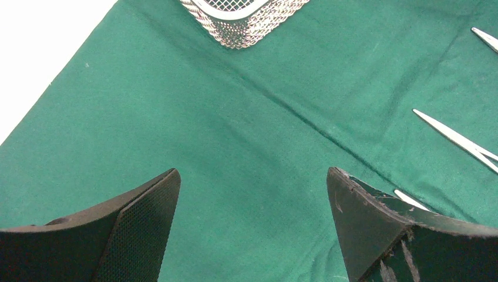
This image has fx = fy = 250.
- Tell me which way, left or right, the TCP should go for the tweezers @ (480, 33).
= right
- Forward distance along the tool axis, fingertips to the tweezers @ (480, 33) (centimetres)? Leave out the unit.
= 14.5
